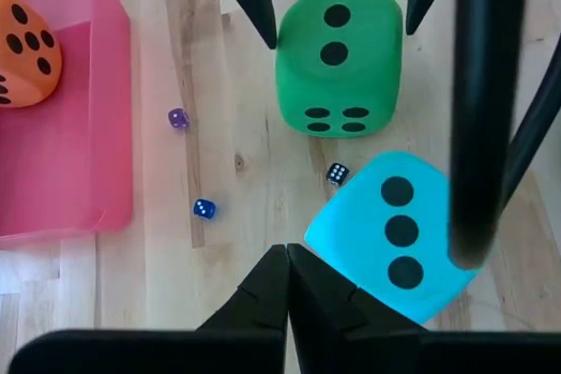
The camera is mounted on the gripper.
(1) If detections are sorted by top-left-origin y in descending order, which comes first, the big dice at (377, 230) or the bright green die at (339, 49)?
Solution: The big dice
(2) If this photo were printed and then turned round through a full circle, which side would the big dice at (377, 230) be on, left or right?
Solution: Right
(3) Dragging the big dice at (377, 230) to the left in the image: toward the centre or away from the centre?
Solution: Toward the centre
